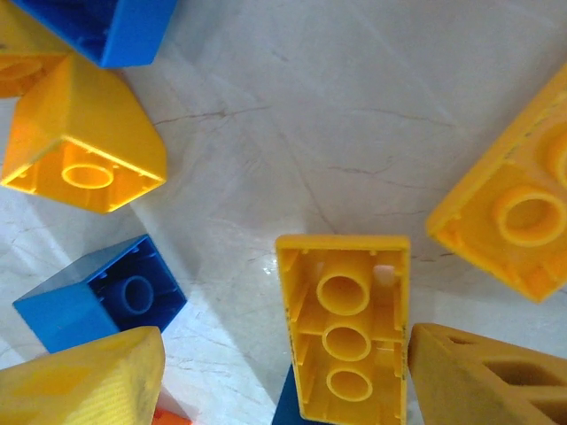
Query: To make the small blue brick at [99, 301] bump the yellow brick at [344, 323] by a sideways shove, should the shove go leftward or rightward, as the camera sees it?
[a] leftward
[b] rightward
Result: [b] rightward
Query: Which would a vertical shutter slit moving right-to-left across the frame expose last, the small blue brick at [99, 301] or the yellow brick at [344, 323]?
[a] the small blue brick
[b] the yellow brick
Result: [a] the small blue brick
